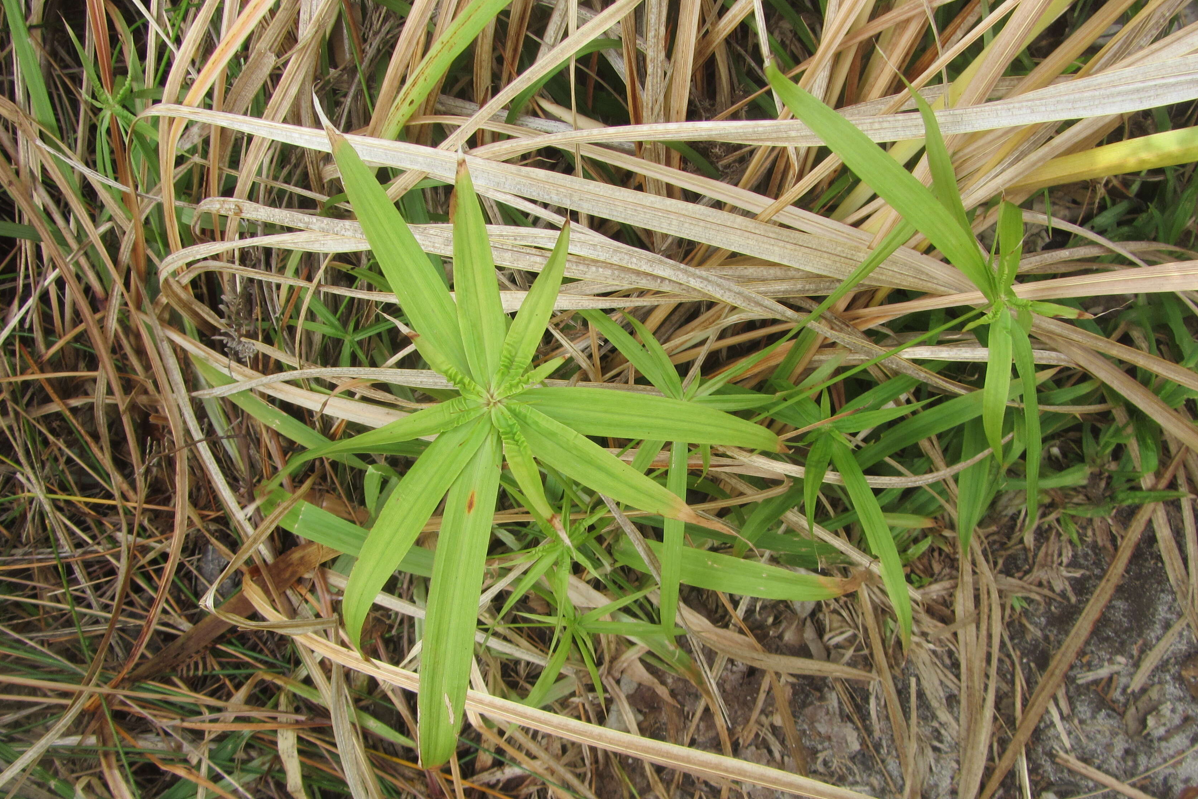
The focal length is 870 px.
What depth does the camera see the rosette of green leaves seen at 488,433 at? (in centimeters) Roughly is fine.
36 centimetres.
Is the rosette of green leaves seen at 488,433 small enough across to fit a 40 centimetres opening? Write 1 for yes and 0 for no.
1
